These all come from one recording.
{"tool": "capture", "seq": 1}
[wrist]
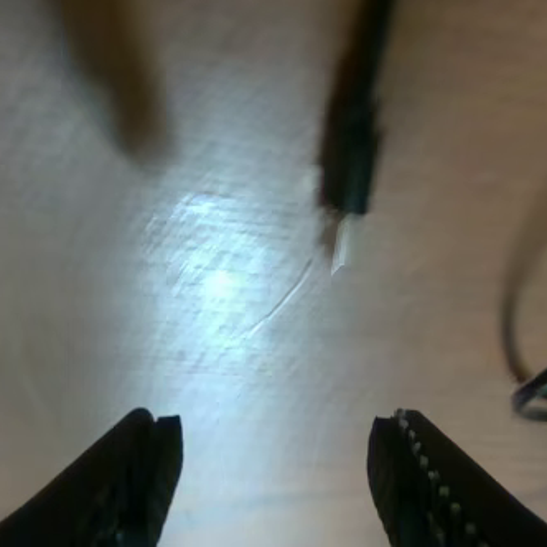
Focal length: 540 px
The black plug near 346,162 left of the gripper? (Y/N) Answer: N
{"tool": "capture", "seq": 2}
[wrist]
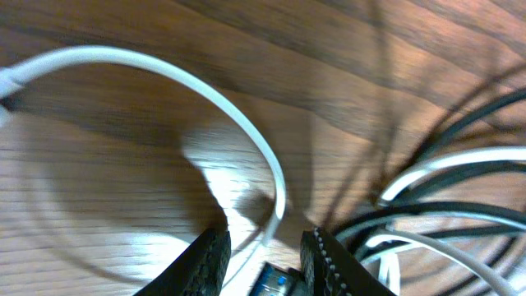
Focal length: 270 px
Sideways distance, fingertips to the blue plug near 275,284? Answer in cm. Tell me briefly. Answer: From here, 0.6 centimeters right.
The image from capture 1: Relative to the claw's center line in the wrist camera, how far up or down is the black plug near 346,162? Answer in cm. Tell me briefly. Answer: Roughly 3.8 centimeters up.
